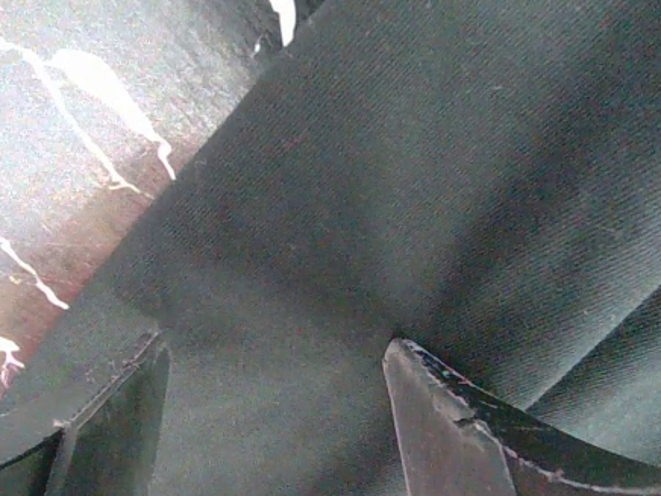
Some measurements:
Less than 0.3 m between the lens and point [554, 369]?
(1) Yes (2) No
1
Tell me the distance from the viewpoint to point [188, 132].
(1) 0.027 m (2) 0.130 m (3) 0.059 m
2
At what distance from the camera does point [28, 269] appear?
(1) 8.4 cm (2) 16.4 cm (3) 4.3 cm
2
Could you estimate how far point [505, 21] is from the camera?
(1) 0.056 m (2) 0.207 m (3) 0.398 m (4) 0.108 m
4
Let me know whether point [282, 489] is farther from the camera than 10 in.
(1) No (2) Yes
1
